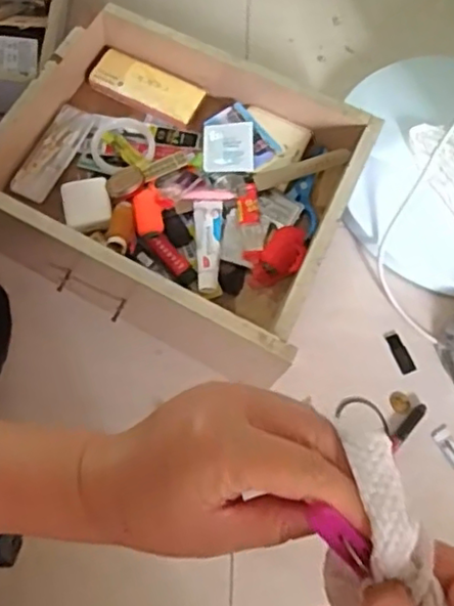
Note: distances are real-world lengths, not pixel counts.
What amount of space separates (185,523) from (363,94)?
0.67 meters

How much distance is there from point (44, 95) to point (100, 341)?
28.9 centimetres

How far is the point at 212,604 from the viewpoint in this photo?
666mm

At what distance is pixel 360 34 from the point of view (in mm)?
907

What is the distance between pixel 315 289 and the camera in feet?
2.60

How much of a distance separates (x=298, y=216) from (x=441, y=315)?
0.20m

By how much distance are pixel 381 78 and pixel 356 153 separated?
7.89 inches

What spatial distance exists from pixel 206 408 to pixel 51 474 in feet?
0.29

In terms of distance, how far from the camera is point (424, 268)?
76.3 cm

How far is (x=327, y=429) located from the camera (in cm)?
29.6

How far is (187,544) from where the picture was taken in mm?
297

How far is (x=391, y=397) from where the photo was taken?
2.462ft

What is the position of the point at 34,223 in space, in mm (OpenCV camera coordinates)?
(-183, -76, 592)

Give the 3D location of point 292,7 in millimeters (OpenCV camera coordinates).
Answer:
(100, -441, 916)

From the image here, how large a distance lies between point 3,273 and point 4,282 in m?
0.01

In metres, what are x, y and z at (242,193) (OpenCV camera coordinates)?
(0.017, -0.127, 0.733)

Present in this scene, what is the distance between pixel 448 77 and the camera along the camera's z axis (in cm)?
81.1

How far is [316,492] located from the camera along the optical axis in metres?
0.28
